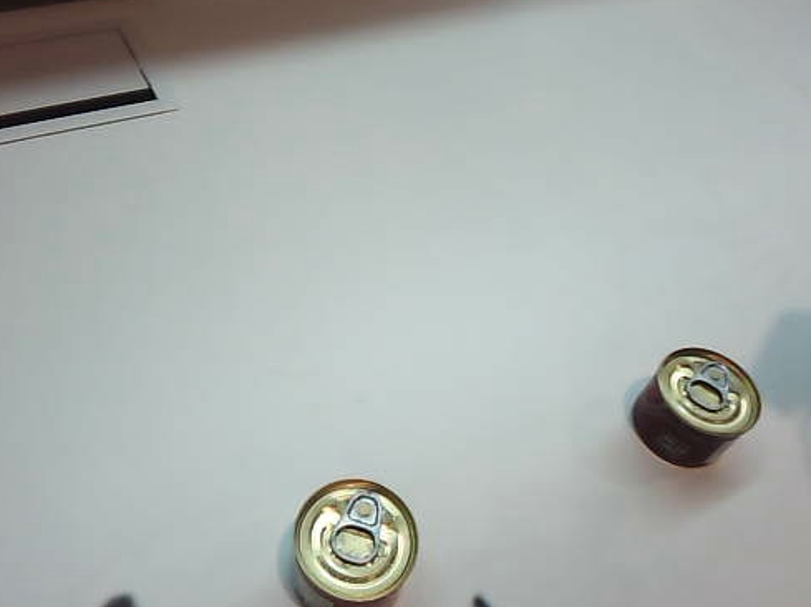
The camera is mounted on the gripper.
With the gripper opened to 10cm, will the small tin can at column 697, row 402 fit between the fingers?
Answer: Yes.
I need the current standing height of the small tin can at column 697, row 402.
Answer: 3.8cm.
